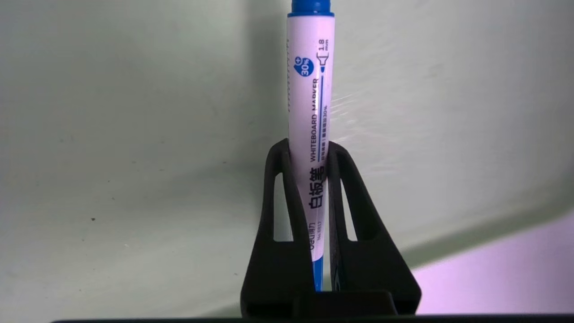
how far away is pixel x=440, y=61 from the camera in this shot
(Unit: centimetres)
14.6
Pixel x=28, y=58 is how far from the camera (centimetres)?
11.2
Pixel x=190, y=185 and pixel x=28, y=58: distance (centimetres)?
8.1
farther from camera: pixel x=433, y=163 or pixel x=190, y=185?
pixel x=433, y=163
Pixel x=81, y=146 is how far from pixel x=51, y=119 (centimetres)?
1.6
